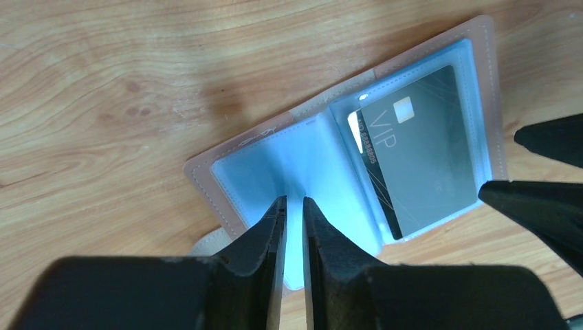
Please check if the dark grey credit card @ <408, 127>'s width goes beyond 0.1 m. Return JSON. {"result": false}
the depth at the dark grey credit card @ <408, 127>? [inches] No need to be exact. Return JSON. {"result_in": 6}
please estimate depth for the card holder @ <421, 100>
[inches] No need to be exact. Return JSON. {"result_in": 6}
